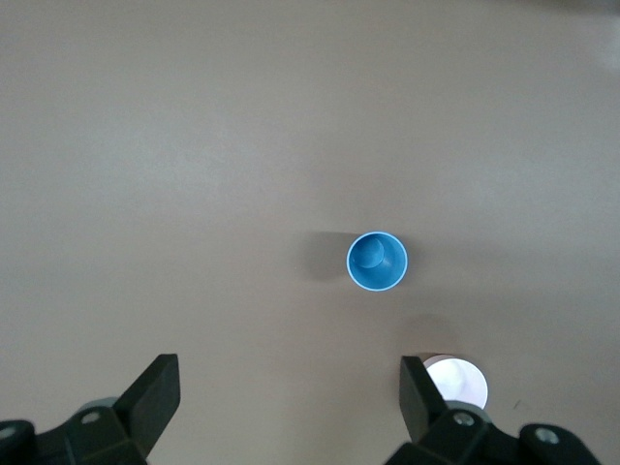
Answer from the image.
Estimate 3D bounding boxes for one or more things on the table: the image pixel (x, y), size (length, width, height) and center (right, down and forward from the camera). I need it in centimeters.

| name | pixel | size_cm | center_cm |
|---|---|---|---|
| blue cup | [376, 261] | [8.3, 7.7, 7.9] | [10.1, 4.3, 58.8] |

